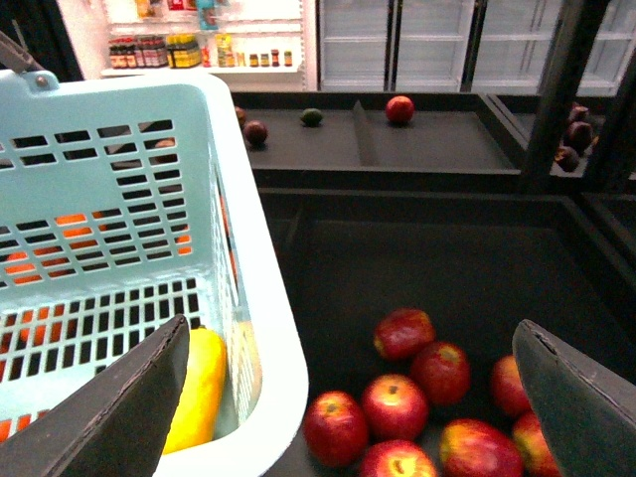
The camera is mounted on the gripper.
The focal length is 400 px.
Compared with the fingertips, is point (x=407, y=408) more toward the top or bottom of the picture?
bottom

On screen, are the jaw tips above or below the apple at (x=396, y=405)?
above

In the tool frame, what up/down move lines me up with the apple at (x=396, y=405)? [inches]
13.2 inches down

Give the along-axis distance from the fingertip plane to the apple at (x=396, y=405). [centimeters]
23.5 centimeters

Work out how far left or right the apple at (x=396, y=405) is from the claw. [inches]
3.3 inches to the right

